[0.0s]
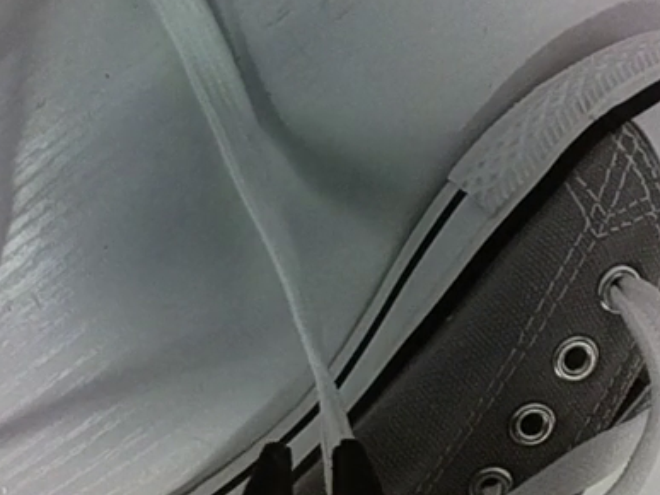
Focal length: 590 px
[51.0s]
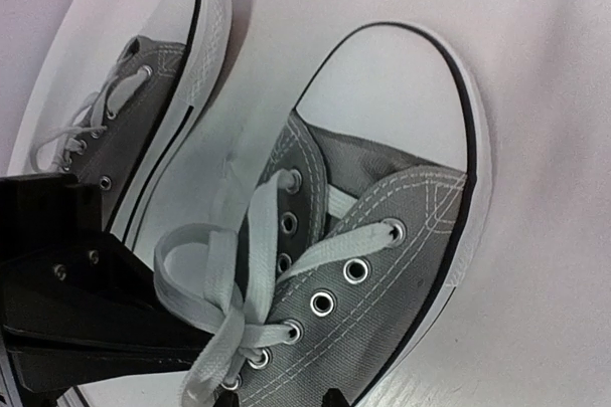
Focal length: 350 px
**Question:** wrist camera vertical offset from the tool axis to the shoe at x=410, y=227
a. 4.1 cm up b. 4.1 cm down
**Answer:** a

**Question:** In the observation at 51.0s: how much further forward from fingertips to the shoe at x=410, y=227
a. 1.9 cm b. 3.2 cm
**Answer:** b

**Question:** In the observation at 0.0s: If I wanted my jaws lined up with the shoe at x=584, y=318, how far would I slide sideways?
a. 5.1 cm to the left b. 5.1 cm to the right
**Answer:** b

